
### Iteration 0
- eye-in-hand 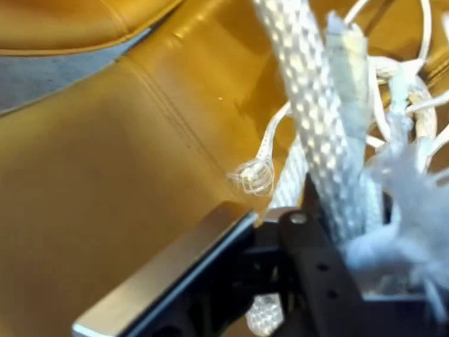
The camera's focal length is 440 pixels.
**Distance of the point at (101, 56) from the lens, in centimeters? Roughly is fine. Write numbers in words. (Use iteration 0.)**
forty-five centimetres

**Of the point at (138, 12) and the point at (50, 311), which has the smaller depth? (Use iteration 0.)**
the point at (50, 311)


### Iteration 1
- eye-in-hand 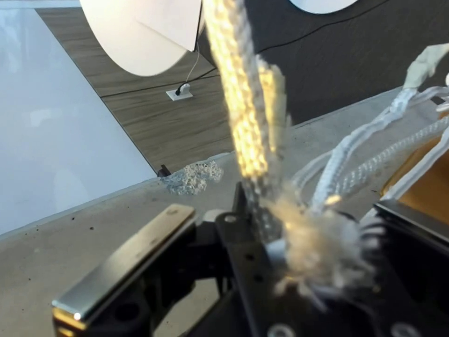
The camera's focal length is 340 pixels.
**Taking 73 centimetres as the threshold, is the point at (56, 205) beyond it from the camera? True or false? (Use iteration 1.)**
true

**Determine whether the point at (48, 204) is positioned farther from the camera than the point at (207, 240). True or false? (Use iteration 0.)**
true


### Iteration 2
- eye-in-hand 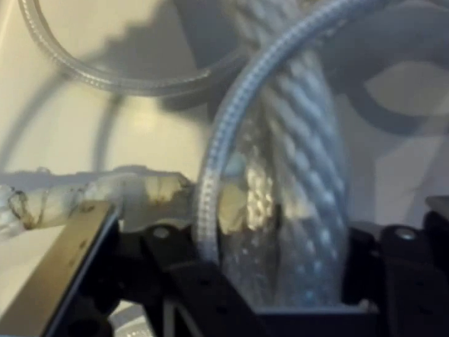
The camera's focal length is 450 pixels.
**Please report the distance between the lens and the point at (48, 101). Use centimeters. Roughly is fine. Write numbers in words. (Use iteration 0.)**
thirty-five centimetres


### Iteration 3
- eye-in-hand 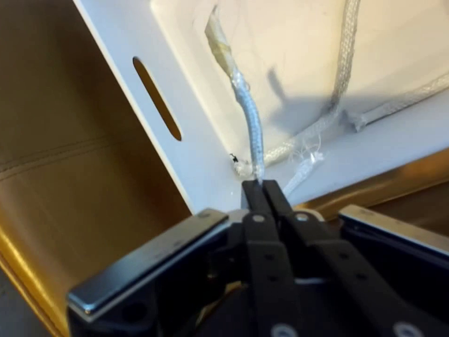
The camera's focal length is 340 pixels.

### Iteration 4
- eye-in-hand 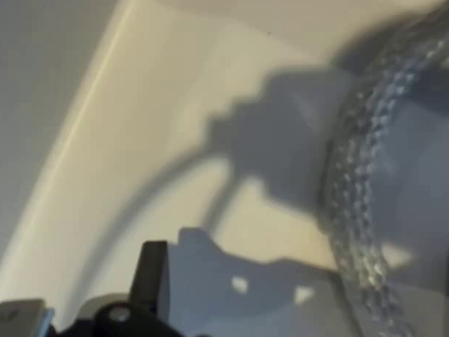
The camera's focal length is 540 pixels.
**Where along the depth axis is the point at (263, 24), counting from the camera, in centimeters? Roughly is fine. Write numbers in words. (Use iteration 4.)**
eighteen centimetres

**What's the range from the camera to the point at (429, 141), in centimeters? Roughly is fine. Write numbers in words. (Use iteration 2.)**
eighteen centimetres

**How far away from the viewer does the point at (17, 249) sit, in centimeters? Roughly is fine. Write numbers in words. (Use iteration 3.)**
twenty-four centimetres

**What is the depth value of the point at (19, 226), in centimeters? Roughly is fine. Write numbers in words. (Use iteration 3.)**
twenty-four centimetres

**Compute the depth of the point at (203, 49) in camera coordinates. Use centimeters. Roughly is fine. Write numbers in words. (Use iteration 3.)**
forty-three centimetres

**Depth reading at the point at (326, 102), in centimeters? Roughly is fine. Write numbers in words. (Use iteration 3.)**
forty-one centimetres

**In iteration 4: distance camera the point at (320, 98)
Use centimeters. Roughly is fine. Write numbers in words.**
seventeen centimetres

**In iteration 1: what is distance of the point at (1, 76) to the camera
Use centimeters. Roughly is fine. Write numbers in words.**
one hundred seventy-five centimetres

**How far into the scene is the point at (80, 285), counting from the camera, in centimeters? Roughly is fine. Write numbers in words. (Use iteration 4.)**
nineteen centimetres

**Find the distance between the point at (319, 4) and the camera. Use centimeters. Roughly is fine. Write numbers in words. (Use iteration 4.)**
seventeen centimetres

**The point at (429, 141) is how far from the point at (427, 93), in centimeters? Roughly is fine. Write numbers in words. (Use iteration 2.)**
two centimetres

